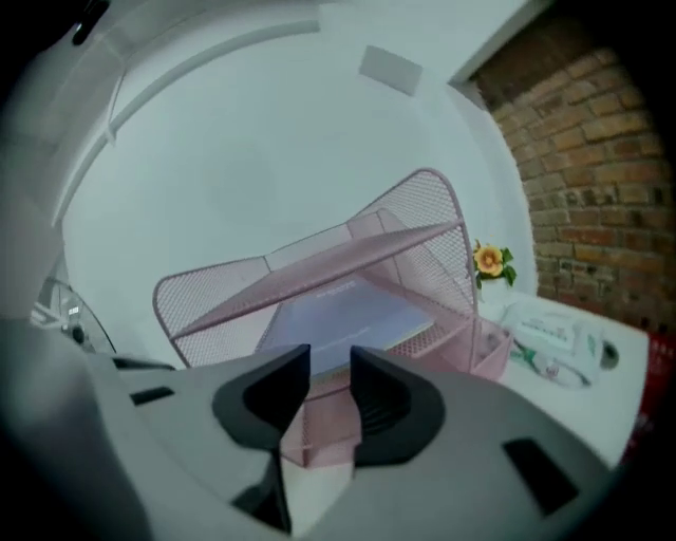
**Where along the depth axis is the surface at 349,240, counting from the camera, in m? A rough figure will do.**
around 0.38 m

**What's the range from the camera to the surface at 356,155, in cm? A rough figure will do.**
around 42 cm

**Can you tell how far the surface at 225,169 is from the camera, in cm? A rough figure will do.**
around 38 cm

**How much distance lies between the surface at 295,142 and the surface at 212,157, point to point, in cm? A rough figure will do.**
around 27 cm

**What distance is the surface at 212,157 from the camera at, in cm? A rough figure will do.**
around 37 cm

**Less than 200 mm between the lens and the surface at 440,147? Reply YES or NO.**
NO

